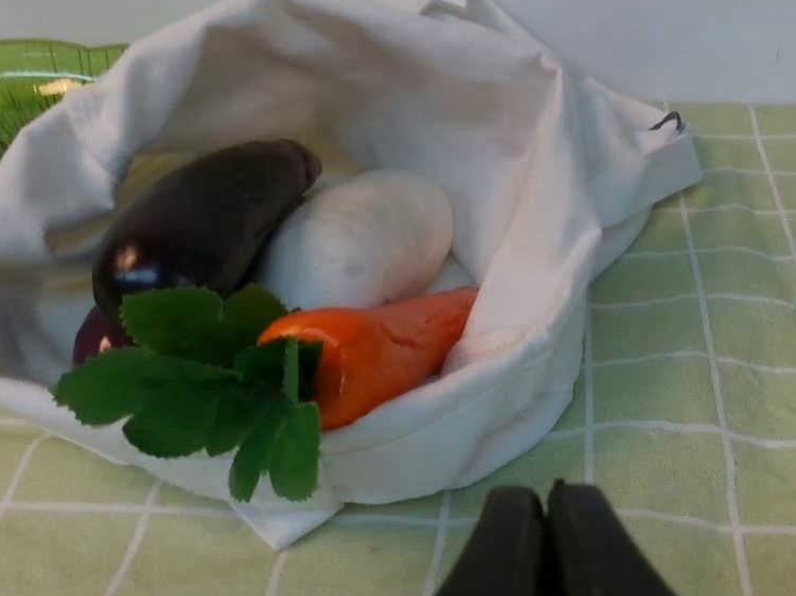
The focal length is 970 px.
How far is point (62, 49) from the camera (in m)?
0.532
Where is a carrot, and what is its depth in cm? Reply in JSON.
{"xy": [391, 341], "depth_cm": 30.9}
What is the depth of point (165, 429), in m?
0.255
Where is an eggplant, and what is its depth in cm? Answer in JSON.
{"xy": [187, 237], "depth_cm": 30.2}
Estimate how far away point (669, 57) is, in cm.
57.0
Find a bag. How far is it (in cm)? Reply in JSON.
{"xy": [434, 90], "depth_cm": 37.6}
